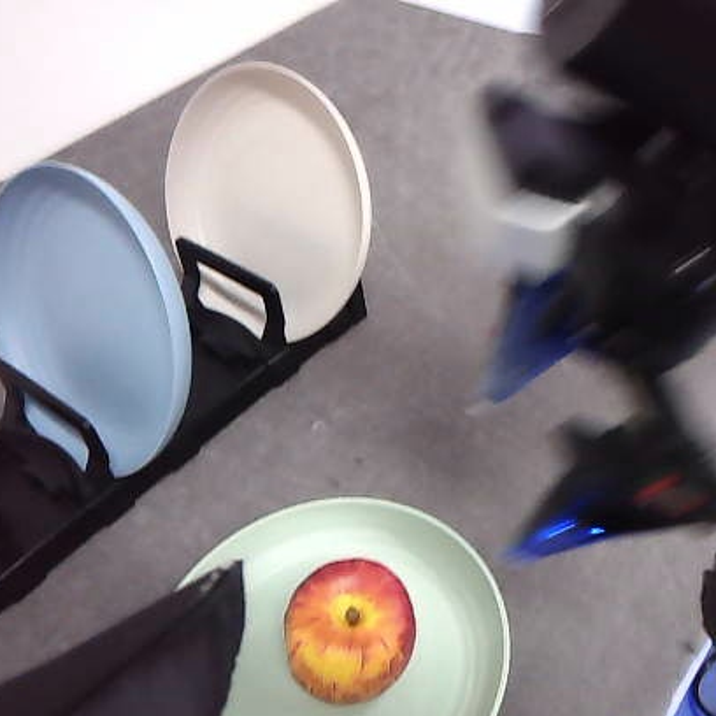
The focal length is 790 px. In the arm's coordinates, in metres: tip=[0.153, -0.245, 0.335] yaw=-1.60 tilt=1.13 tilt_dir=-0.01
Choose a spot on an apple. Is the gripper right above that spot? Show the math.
Apple: pixel (350, 615)
Going straight down, the gripper lands: below the image
Gap right in the image ≈ -0.075 m
Gap up in the image ≈ 0.153 m
Image right, in the arm's axes = (cos(yaw), sin(yaw)) = (cos(-1.60), sin(-1.60)) = (-0.029, -1.000)
Image up, in the arm's axes = (-sin(yaw), cos(yaw)) = (1.000, -0.029)
Move = gap right × image right + gap up × image up = -0.075 × (-0.029, -1.000) + 0.153 × (1.000, -0.029) = (0.155, 0.071) m
Goal = tip + move = (0.153, -0.245) + (0.155, 0.071) = (0.308, -0.174) m
Length of the move = √(0.155² + 0.071²) = 0.170 m
Lined up (within 0.02 m)? 0.170 ≥ 0.02, so no
